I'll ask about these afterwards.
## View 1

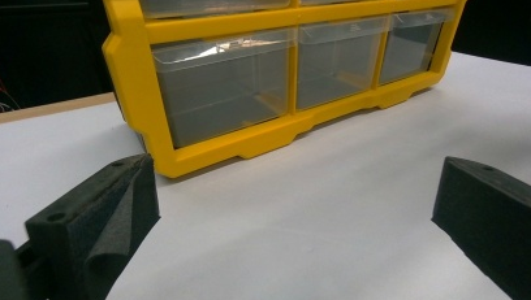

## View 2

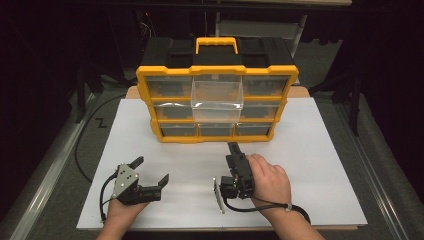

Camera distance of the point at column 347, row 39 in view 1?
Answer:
279mm.
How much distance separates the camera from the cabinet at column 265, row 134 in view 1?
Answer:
258mm.
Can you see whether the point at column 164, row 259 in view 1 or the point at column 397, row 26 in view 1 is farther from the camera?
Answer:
The point at column 397, row 26 in view 1.
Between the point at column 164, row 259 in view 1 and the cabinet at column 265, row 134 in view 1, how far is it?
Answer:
133mm.
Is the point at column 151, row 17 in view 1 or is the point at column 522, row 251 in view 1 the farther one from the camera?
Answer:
The point at column 151, row 17 in view 1.
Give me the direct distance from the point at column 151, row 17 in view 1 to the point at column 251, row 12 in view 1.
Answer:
72mm.
